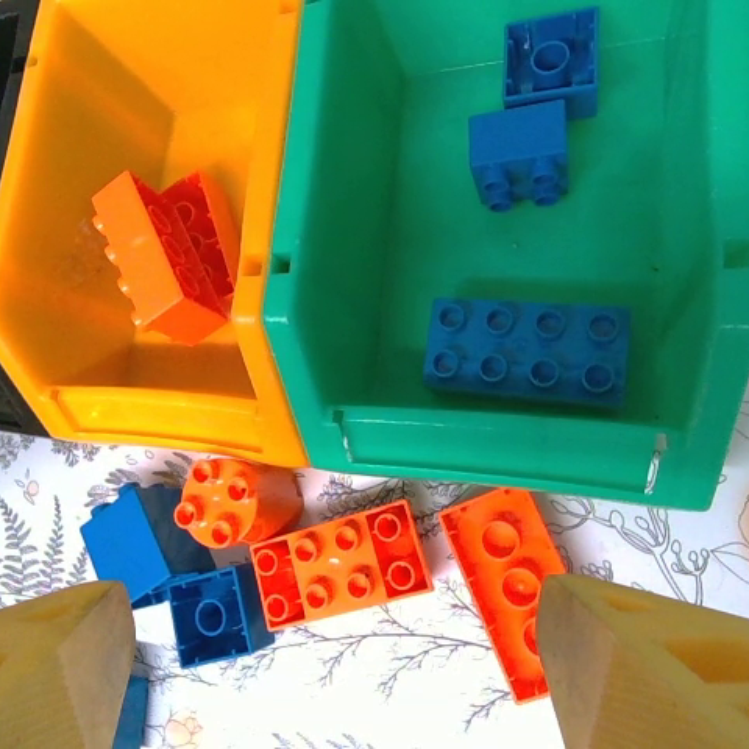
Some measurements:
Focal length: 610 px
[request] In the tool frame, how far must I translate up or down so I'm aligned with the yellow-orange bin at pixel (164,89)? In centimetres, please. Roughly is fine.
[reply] Up 7 centimetres
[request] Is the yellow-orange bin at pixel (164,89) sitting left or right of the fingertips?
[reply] Left
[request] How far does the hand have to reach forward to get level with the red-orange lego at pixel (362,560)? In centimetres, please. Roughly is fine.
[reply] Roughly 9 centimetres
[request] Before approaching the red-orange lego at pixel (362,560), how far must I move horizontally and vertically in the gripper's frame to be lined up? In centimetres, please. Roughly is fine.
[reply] Right 1 centimetre, down 8 centimetres
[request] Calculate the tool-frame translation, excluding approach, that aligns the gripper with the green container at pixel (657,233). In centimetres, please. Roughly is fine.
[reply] Right 11 centimetres, up 3 centimetres
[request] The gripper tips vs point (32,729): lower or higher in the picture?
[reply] Higher
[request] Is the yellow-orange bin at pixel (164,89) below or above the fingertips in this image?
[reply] Above
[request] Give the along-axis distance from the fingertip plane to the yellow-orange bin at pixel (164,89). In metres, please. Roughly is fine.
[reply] Roughly 0.24 metres
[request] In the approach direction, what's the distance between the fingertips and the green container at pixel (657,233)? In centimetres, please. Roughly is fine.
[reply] Roughly 14 centimetres
